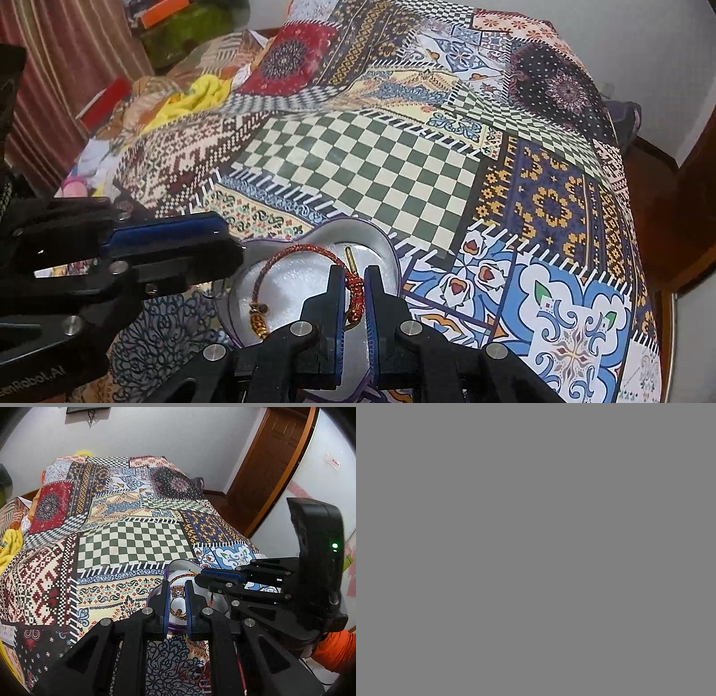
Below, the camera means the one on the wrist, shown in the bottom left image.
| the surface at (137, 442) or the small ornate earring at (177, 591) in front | the small ornate earring at (177, 591) |
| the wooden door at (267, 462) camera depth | 1.27 m |
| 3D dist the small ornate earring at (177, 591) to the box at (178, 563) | 0.04 m |
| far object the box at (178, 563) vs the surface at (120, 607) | the box at (178, 563) |
